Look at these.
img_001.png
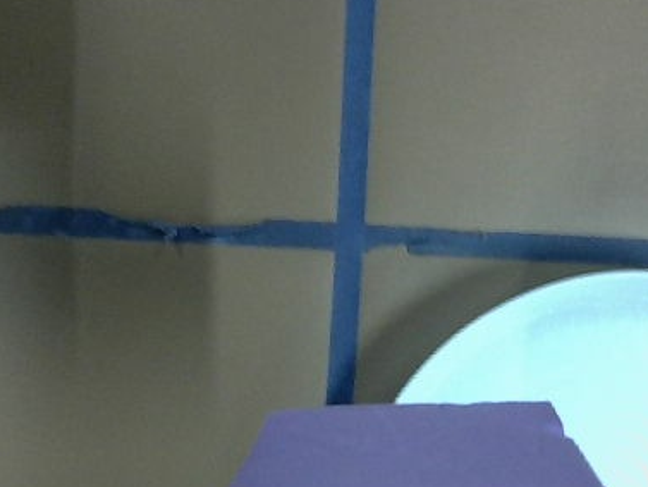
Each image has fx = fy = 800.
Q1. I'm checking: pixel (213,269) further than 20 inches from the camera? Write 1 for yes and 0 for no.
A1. 0

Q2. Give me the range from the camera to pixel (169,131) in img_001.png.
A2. 10.8 inches

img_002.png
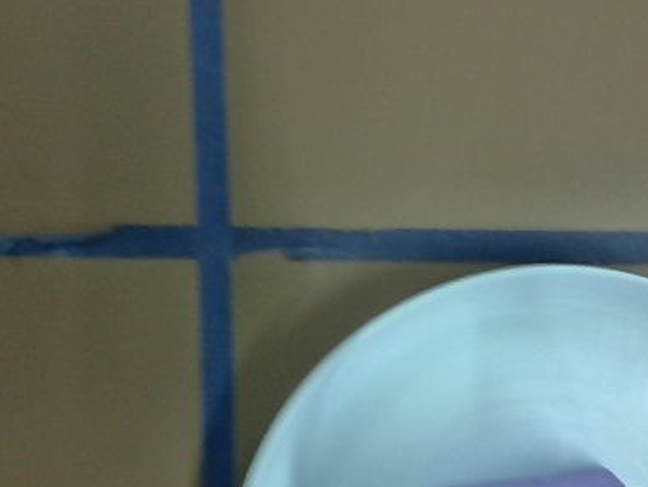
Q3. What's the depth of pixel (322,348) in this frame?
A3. 9.7 inches

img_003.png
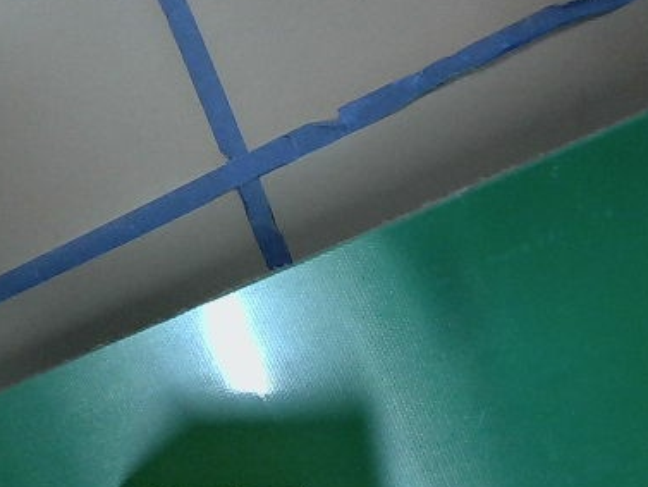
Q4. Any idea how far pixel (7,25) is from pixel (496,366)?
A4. 9.4 inches

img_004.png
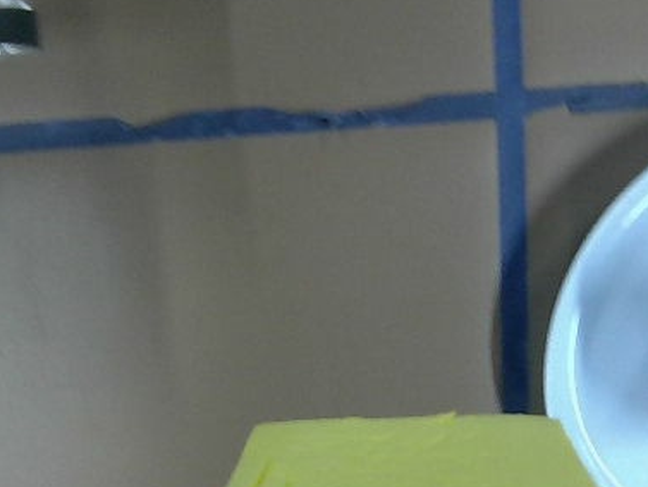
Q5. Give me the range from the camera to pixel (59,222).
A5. 11.4 inches

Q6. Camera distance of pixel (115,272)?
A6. 11.5 inches

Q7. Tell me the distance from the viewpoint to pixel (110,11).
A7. 10.9 inches

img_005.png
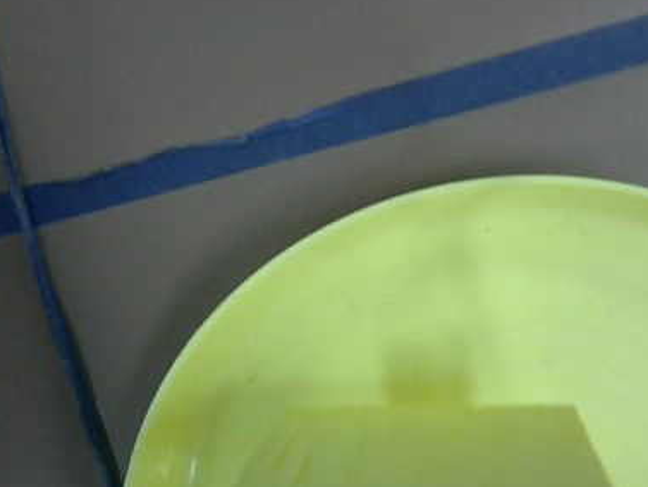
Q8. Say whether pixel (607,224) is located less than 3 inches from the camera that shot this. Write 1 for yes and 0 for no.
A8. 0

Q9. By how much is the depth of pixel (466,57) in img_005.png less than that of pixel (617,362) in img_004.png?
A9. 4.0 inches

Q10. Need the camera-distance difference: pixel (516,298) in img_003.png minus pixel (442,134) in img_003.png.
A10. -2.8 inches

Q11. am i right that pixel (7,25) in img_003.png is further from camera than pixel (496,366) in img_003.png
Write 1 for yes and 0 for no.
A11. 1

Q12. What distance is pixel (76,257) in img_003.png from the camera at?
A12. 12.6 inches

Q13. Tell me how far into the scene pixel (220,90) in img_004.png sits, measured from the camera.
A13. 11.0 inches

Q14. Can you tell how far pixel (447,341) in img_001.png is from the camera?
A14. 11.4 inches

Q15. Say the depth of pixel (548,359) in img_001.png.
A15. 11.4 inches

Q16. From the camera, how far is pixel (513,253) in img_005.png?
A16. 7.5 inches

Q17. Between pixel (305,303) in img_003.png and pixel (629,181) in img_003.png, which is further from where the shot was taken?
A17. pixel (305,303) in img_003.png

